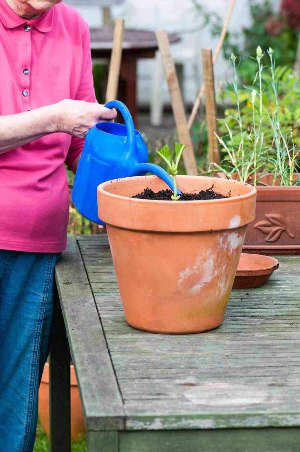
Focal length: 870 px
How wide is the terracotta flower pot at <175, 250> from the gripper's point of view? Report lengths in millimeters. 277 millimeters or so.
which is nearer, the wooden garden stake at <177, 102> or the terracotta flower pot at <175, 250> The terracotta flower pot is closest.
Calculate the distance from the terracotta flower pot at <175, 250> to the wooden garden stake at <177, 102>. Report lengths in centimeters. 165.1 centimeters
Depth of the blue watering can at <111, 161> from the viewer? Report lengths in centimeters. I'd say 183.6 centimeters.
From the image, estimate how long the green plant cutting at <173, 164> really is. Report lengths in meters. Around 0.108 meters, longest side.
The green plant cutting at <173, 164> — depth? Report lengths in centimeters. 164.9 centimeters.
